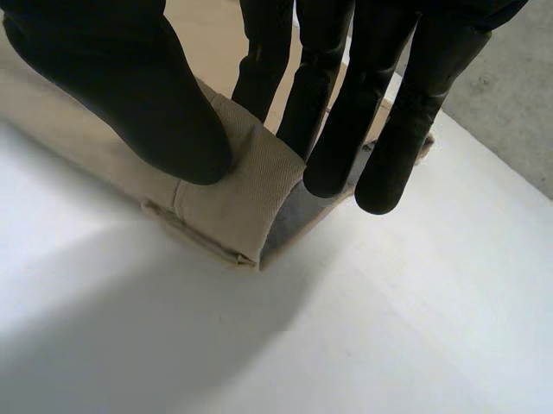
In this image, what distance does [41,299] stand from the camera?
0.126 meters

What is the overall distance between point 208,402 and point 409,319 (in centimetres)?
13.5

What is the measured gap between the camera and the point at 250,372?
144mm

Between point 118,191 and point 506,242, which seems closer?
point 118,191

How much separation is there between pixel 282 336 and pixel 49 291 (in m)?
0.101

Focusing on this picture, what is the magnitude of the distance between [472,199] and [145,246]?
0.375 meters

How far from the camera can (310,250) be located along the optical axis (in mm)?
210

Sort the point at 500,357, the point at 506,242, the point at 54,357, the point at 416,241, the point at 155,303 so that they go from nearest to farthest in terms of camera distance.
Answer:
the point at 54,357 → the point at 155,303 → the point at 500,357 → the point at 416,241 → the point at 506,242

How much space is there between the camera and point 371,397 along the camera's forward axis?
16.2 centimetres

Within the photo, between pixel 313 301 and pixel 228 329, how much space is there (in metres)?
0.053

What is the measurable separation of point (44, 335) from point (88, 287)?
2.2 cm

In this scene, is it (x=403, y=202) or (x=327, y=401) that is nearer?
(x=327, y=401)

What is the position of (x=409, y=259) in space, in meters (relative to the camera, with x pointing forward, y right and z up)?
(0.252, 0.101, -0.041)

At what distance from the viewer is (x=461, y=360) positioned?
20.7 centimetres

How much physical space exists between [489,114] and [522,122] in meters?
0.052

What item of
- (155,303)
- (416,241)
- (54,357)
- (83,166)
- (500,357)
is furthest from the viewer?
(416,241)

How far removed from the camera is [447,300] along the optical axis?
24.0cm

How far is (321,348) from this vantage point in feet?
0.549

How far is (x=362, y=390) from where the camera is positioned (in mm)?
163

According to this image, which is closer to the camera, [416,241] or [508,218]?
[416,241]

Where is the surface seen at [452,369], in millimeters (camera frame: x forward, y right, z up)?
(199, 105, -98)

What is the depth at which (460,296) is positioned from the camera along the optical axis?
0.251 m

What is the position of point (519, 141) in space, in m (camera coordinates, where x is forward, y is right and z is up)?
(0.590, 0.431, 0.111)
